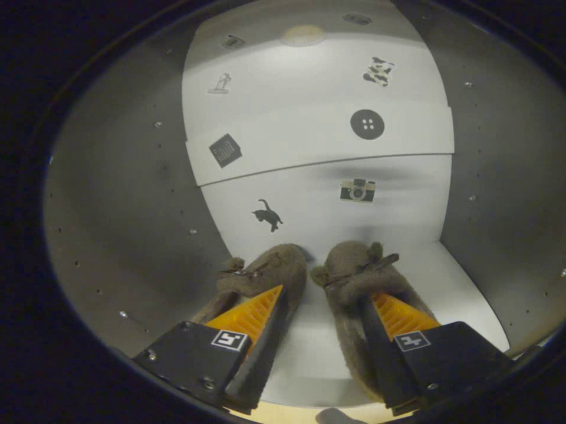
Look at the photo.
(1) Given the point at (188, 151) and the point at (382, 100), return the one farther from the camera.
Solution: the point at (188, 151)
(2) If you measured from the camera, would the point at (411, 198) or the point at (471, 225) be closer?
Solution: the point at (471, 225)
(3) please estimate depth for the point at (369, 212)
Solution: 9.5 inches
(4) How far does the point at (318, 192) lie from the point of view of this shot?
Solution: 9.6 inches
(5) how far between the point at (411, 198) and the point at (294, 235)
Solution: 7.0 inches
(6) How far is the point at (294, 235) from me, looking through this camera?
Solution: 10.9 inches
